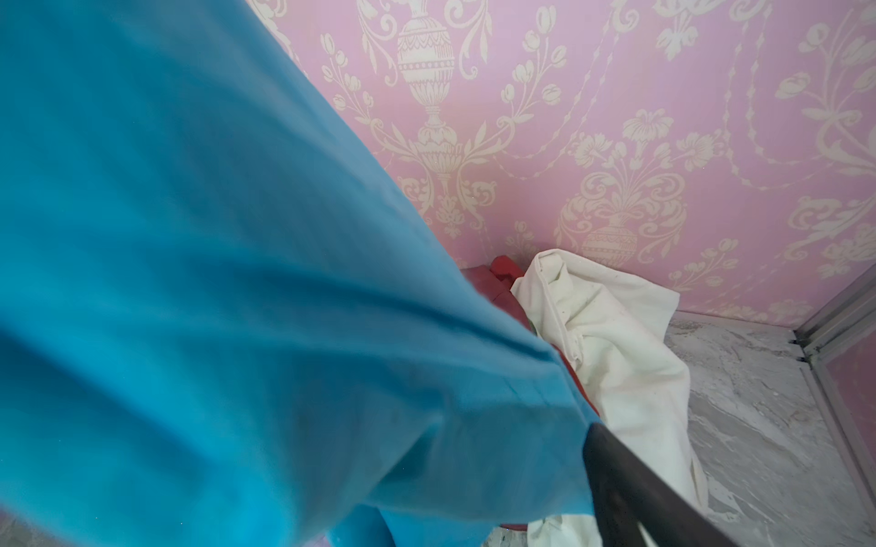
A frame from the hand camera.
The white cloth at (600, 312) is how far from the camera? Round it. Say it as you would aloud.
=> forty centimetres
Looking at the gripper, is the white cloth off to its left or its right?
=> right
